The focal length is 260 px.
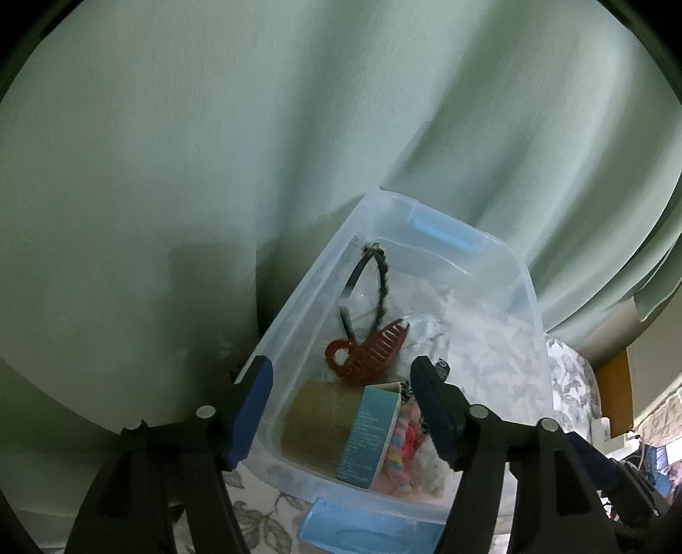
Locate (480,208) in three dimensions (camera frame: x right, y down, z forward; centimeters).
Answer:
(18.0, -10.8, 28.9)

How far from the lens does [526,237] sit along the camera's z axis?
0.970ft

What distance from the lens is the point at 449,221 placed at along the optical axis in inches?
10.72

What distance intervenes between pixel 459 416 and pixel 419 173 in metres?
0.31

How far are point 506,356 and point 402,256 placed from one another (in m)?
0.24

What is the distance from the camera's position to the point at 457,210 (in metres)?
0.31

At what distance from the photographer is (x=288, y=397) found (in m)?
0.18

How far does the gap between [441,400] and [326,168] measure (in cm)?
25.7

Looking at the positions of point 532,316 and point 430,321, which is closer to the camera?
point 532,316

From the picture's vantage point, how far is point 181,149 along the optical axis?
150 mm

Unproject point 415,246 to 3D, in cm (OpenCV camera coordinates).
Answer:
(9.2, -5.5, 30.8)

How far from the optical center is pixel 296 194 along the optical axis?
0.979ft

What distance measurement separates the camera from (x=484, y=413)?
70 mm

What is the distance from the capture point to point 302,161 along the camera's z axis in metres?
0.27

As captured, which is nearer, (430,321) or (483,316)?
(430,321)

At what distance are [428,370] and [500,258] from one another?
0.782ft

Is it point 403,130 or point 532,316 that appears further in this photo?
point 403,130

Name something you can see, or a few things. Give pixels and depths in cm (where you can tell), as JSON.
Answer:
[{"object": "black headband", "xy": [378, 278]}, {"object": "clear plastic bin", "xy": [526, 298]}, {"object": "brown roll", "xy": [316, 422], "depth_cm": 16.5}, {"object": "teal box", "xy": [368, 439], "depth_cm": 13.4}]
